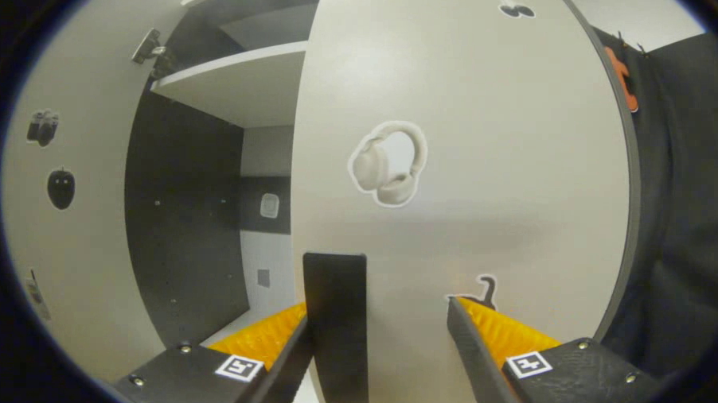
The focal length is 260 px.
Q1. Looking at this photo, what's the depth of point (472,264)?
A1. 138 millimetres

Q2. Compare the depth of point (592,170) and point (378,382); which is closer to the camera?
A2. Point (592,170)

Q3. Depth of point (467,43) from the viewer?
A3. 132 millimetres

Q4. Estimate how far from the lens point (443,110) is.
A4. 137 millimetres

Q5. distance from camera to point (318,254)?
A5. 118 millimetres

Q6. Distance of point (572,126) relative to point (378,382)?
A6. 261 millimetres

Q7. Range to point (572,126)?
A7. 122 millimetres

